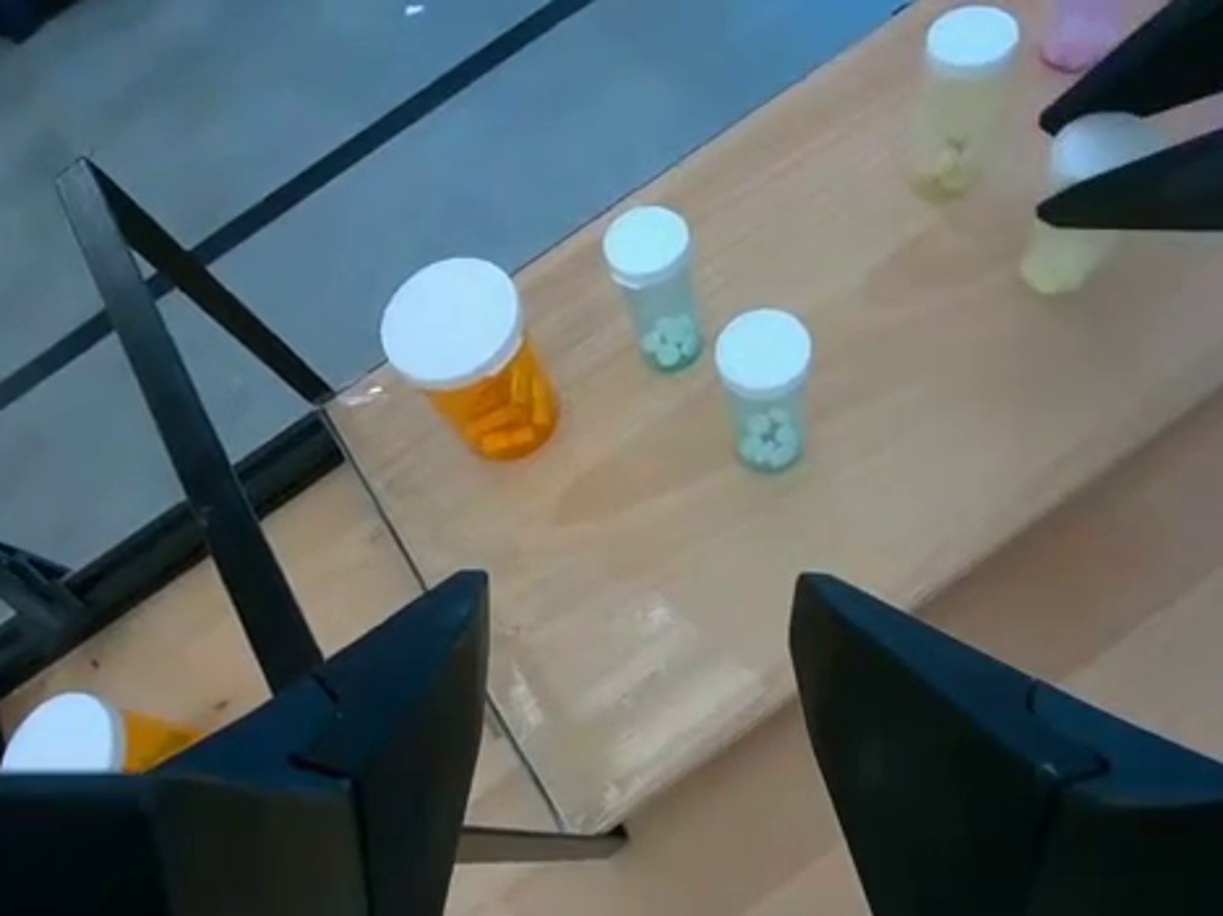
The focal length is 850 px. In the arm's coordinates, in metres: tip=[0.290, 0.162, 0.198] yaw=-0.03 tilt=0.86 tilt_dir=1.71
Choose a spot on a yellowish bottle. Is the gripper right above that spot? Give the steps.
Yellowish bottle: pixel (958, 108)
Where the gripper would land: (711, 813)
Gap right in the image ≈ 0.102 m
Gap up in the image ≈ 0.205 m
Image right, in the arm's axes = (cos(yaw), sin(yaw)) = (cos(-0.03), sin(-0.03)) = (1.000, -0.030)
Image up, in the arm's axes = (-sin(yaw), cos(yaw)) = (0.030, 1.000)
Move = gap right × image right + gap up × image up = 0.102 × (1.000, -0.030) + 0.205 × (0.030, 1.000) = (0.108, 0.202) m
Goal = tip + move = (0.290, 0.162) + (0.108, 0.202) = (0.398, 0.364) m
Distance to move = √(0.108² + 0.202²) = 0.229 m
Lined up (within 0.02 m)? 0.229 ≥ 0.02, so no
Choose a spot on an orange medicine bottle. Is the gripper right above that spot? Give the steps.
Orange medicine bottle: pixel (455, 322)
Where the gripper would land: (711, 813)
Gap right in the image ≈ -0.063 m
Gap up in the image ≈ 0.131 m
Image right, in the arm's axes = (cos(yaw), sin(yaw)) = (cos(-0.03), sin(-0.03)) = (1.000, -0.030)
Image up, in the arm's axes = (-sin(yaw), cos(yaw)) = (0.030, 1.000)
Move = gap right × image right + gap up × image up = -0.063 × (1.000, -0.030) + 0.131 × (0.030, 1.000) = (-0.059, 0.133) m
Goal = tip + move = (0.290, 0.162) + (-0.059, 0.133) = (0.231, 0.295) m
Distance to move = √((-0.059)² + 0.133²) = 0.145 m
Lined up (within 0.02 m)? 0.145 ≥ 0.02, so no
